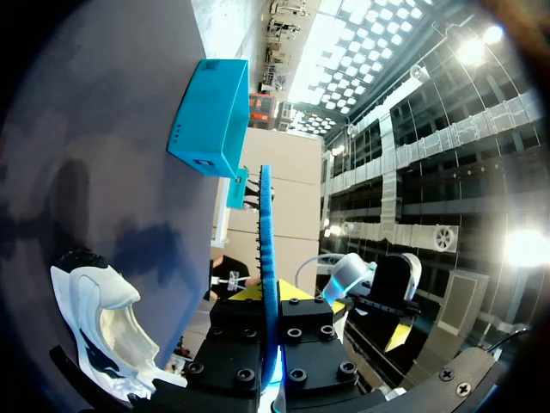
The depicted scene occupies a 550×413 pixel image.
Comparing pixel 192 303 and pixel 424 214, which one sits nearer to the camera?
pixel 192 303

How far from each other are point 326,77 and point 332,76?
0.22 metres

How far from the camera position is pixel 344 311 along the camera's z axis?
0.23m

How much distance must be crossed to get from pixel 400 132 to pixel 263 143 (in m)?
4.64

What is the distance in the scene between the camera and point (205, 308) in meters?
2.00

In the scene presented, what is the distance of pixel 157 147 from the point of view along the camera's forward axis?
318 mm

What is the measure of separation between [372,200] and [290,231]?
4.48 meters

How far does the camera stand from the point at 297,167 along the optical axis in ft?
8.46

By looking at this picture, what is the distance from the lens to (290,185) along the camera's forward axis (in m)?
2.50

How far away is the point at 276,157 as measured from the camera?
2571mm

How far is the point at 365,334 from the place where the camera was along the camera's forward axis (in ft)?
14.16

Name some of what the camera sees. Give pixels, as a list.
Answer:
- insole (265, 249)
- shoe (103, 331)

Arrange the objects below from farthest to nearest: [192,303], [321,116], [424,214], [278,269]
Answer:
[321,116]
[424,214]
[278,269]
[192,303]

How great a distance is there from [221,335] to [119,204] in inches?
11.42

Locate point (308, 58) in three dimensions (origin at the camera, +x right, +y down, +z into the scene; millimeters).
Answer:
(1179, -5044, 4382)

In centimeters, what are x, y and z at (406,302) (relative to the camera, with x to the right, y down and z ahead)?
(21.1, 14.5, 20.3)

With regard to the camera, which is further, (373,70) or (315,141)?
(373,70)

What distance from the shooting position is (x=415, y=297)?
322.5 centimetres
